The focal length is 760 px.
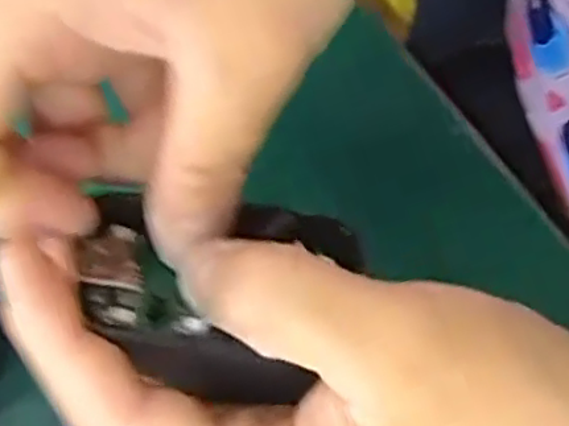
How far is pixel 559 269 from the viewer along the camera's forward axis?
277mm

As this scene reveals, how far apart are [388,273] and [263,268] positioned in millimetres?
141

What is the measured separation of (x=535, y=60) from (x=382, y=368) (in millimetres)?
180

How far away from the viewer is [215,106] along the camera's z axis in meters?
0.154

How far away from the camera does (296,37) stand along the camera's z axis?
0.500 feet

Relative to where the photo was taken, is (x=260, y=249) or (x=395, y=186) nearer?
(x=260, y=249)

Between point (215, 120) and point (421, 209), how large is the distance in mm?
140

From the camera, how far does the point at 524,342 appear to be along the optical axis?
144 millimetres

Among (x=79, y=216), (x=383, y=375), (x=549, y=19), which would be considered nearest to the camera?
(x=383, y=375)

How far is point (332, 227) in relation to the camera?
193mm

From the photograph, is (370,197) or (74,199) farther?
(370,197)

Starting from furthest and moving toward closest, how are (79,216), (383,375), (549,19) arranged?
(549,19) → (79,216) → (383,375)

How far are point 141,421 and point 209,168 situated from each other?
53mm

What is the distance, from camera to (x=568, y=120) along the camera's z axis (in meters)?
0.274

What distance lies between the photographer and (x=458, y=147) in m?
0.276

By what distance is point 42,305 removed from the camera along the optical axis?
143 millimetres

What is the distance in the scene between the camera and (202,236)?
0.547 feet

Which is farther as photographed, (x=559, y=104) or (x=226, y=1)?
(x=559, y=104)

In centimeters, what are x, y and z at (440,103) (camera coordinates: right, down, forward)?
(5.6, -4.0, 27.6)

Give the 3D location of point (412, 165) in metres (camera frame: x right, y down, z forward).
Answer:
(0.046, -0.017, 0.277)

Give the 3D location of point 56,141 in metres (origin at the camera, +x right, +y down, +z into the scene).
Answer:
(-0.052, -0.016, 0.169)

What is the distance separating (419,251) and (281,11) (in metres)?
0.149

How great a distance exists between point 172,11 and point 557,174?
0.634 ft
